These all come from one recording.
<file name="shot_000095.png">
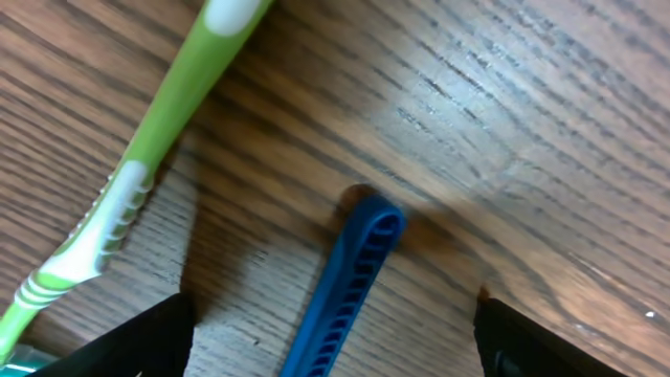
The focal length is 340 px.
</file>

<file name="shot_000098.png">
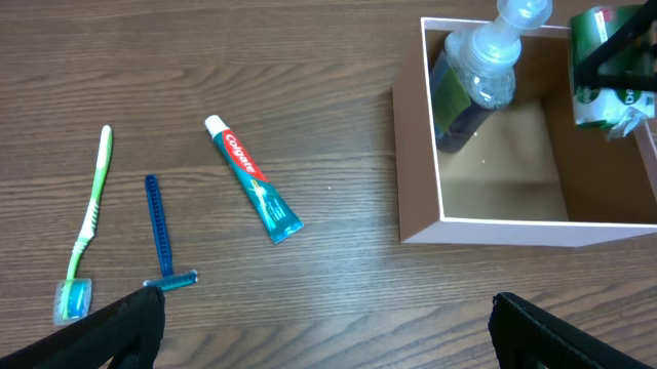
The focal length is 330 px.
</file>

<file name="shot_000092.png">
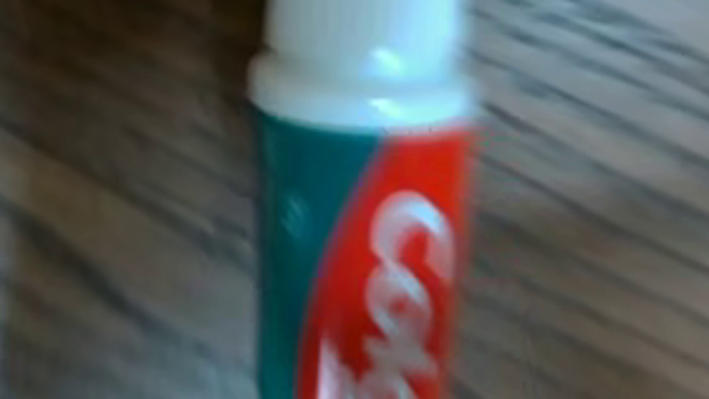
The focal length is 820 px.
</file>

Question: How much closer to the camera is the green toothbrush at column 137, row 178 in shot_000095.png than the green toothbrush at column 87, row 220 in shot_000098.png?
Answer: 23.3 cm.

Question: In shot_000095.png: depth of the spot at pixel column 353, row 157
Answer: 8.3 cm.

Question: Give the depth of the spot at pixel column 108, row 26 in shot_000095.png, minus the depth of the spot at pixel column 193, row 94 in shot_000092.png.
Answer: -2.0 cm.

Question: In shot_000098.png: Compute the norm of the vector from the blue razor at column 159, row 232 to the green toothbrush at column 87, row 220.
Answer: 6.9 cm.

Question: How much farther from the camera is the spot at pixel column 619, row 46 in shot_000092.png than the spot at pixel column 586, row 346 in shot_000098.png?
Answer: 3.1 cm.

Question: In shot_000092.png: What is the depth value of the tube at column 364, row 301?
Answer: 8.0 cm.

